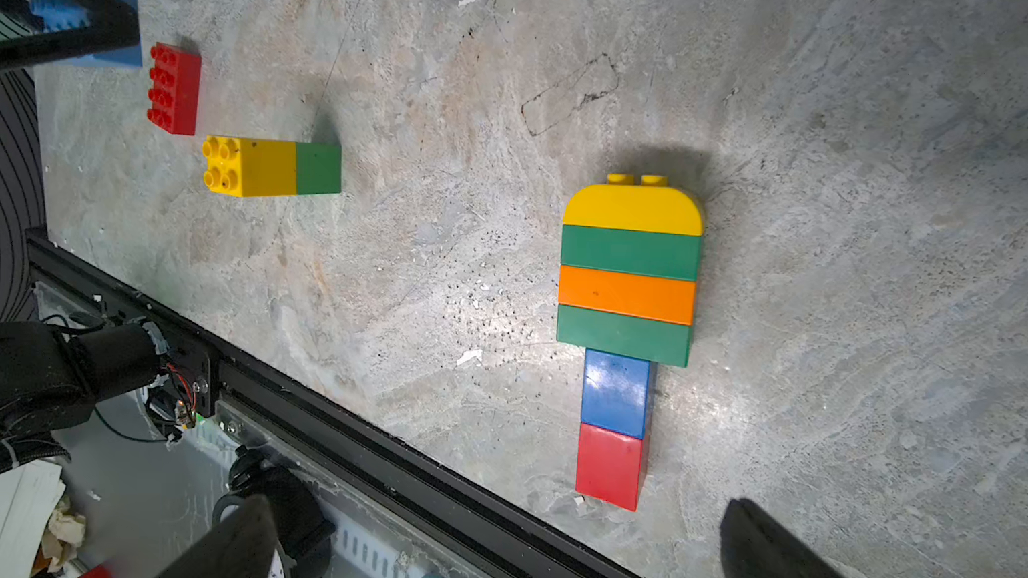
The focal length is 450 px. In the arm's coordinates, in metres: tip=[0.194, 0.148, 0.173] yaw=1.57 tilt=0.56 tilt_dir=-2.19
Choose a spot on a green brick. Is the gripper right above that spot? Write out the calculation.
Green brick: pixel (623, 335)
Going straight down, the gripper lands at: (625, 342)
Gap right in the picture ≈ -0.001 m
Gap up in the picture ≈ 0.003 m
Picture right, in the arm's axes = (cos(yaw), sin(yaw)) = (cos(1.57), sin(1.57)) = (0.001, 1.000)
Picture up, in the arm's axes = (-sin(yaw), cos(yaw)) = (-1.000, 0.001)
Move = gap right × picture right + gap up × picture up = -0.001 × (0.001, 1.000) + 0.003 × (-1.000, 0.001) = (-0.003, -0.001) m
Target = tip + move = (0.194, 0.148) + (-0.003, -0.001) = (0.191, 0.147) m
Length of the move = √((-0.003)² + (-0.001)²) = 0.003 m
Lined up (within 0.02 m)? 0.003 < 0.02, so yes
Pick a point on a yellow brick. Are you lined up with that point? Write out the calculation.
Yellow brick: pixel (249, 165)
Going straight down, the gripper lands at: (625, 342)
Gap right in the picture ≈ -0.215 m
Gap up in the picture ≈ 0.082 m
Picture right, in the arm's axes = (cos(yaw), sin(yaw)) = (cos(1.57), sin(1.57)) = (0.001, 1.000)
Picture up, in the arm's axes = (-sin(yaw), cos(yaw)) = (-1.000, 0.001)
Move = gap right × picture right + gap up × picture up = -0.215 × (0.001, 1.000) + 0.082 × (-1.000, 0.001) = (-0.082, -0.215) m
Target = tip + move = (0.194, 0.148) + (-0.082, -0.215) = (0.112, -0.067) m
Length of the move = √((-0.082)² + (-0.215)²) = 0.230 m
Lined up (within 0.02 m)? 0.230 ≥ 0.02, so no
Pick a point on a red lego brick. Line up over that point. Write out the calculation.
Red lego brick: pixel (174, 73)
Going straight down, the gripper lands at: (625, 342)
Gap right in the picture ≈ -0.373 m
Gap up in the picture ≈ 0.158 m
Picture right, in the arm's axes = (cos(yaw), sin(yaw)) = (cos(1.57), sin(1.57)) = (0.001, 1.000)
Picture up, in the arm's axes = (-sin(yaw), cos(yaw)) = (-1.000, 0.001)
Move = gap right × picture right + gap up × picture up = -0.373 × (0.001, 1.000) + 0.158 × (-1.000, 0.001) = (-0.158, -0.373) m
Target = tip + move = (0.194, 0.148) + (-0.158, -0.373) = (0.036, -0.225) m
Length of the move = √((-0.158)² + (-0.373)²) = 0.405 m
Already lined up (within 0.02 m)? 0.405 ≥ 0.02, so no
